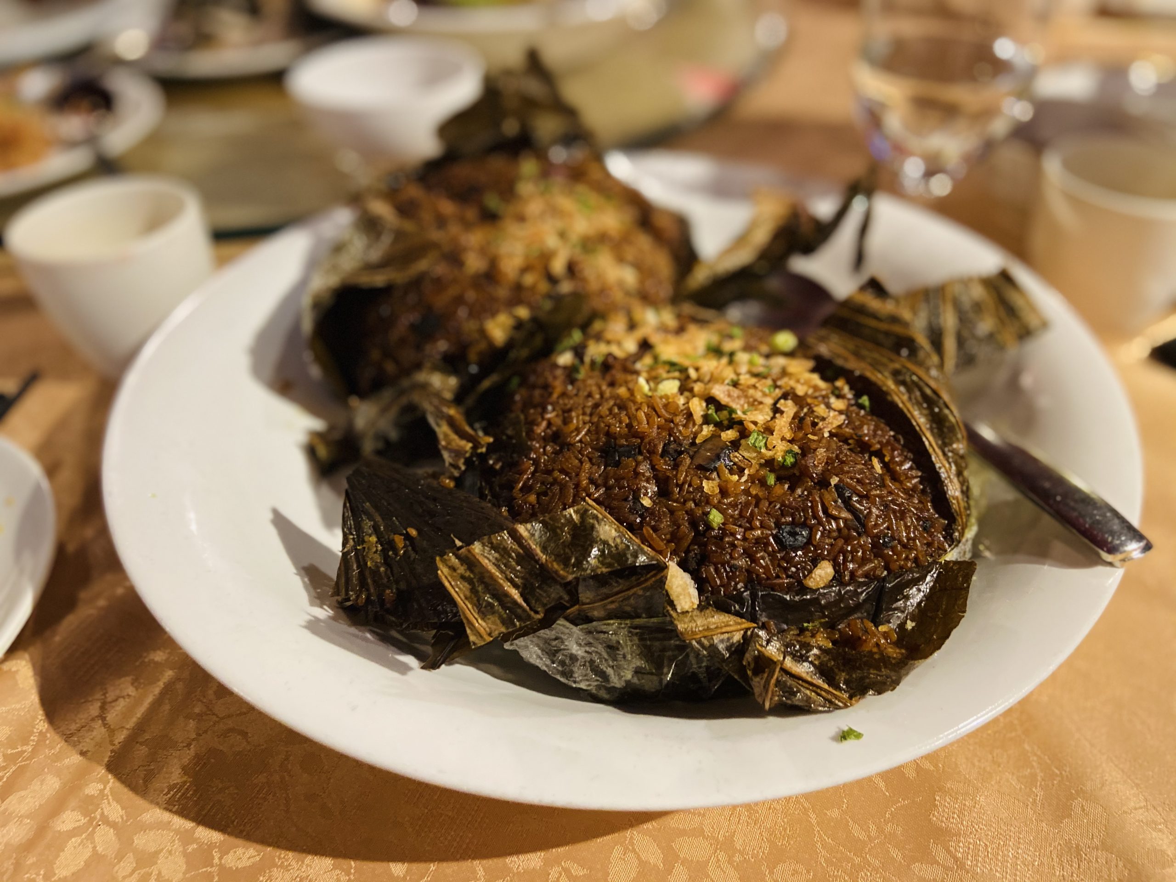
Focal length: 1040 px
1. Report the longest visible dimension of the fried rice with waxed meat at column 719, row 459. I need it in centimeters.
13.5 centimeters
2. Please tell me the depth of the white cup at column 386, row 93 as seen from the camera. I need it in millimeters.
590 millimeters
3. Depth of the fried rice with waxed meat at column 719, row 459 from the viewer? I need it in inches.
12.0 inches
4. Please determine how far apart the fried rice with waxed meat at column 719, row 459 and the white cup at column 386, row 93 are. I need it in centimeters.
38.2 centimeters
